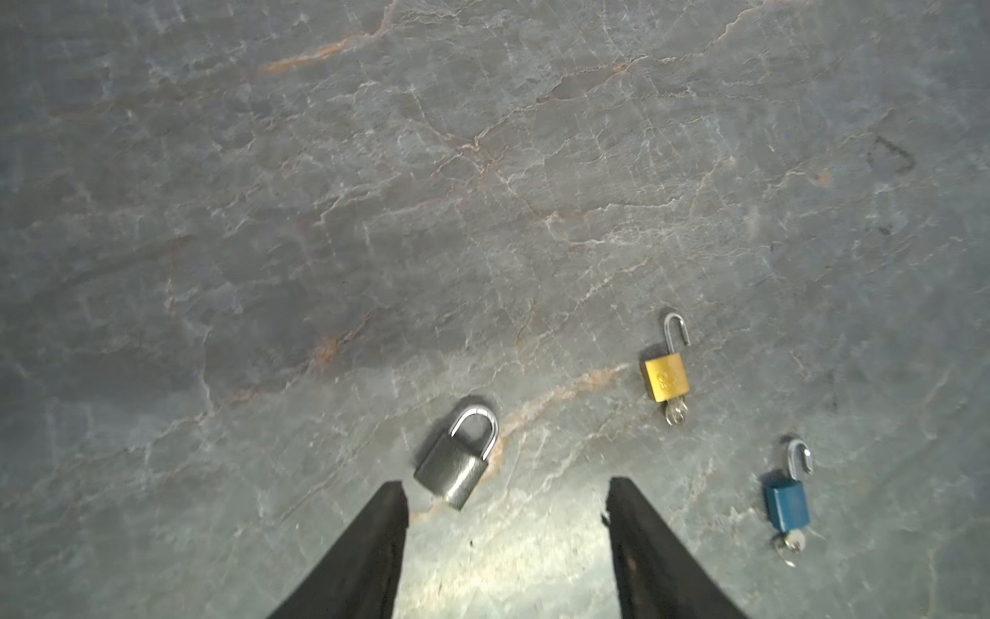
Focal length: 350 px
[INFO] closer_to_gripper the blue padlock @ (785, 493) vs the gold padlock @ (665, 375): the gold padlock
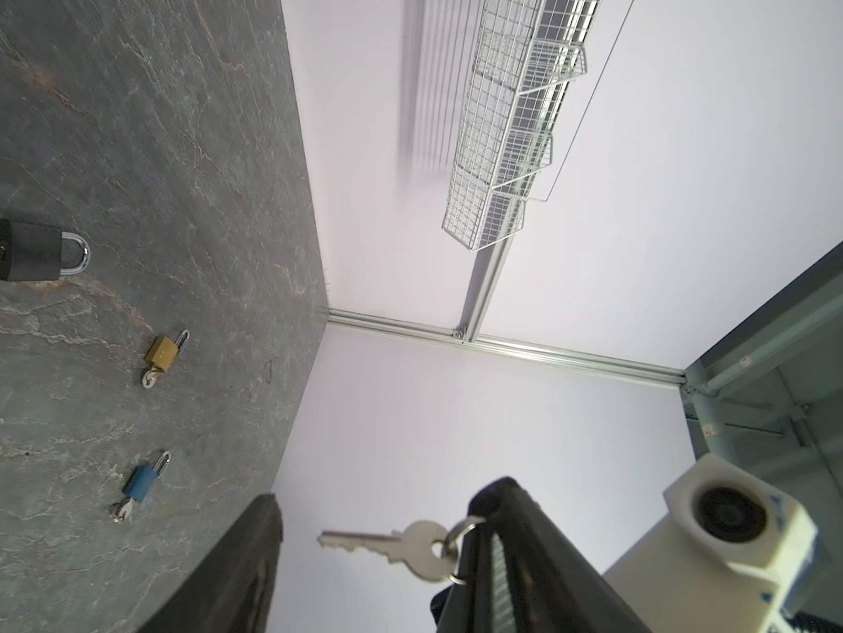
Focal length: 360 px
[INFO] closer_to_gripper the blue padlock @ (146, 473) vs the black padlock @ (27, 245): the black padlock
